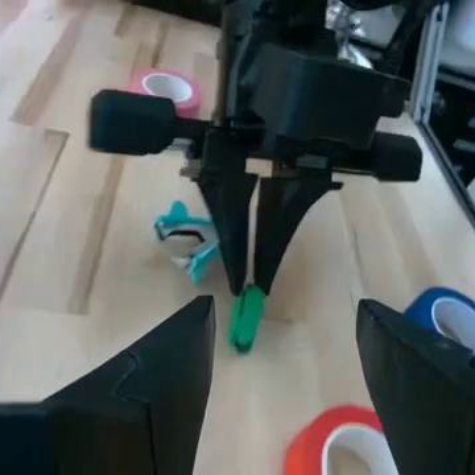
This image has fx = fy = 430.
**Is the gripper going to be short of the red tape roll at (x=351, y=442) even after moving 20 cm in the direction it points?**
no

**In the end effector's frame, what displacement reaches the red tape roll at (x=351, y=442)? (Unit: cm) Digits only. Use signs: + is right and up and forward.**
+4.1, -11.0, +6.8

